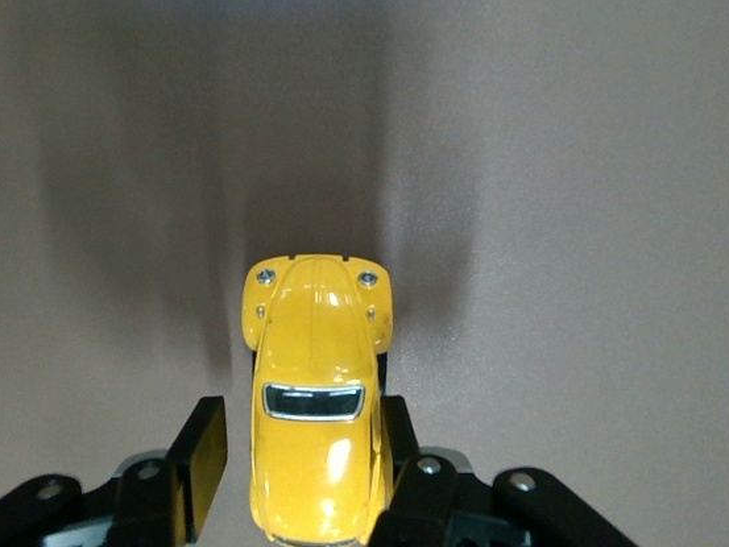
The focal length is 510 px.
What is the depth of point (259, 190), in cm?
16.7
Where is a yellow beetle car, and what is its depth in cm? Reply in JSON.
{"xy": [317, 310], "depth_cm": 14.4}
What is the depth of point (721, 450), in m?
0.180
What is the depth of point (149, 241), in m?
0.171
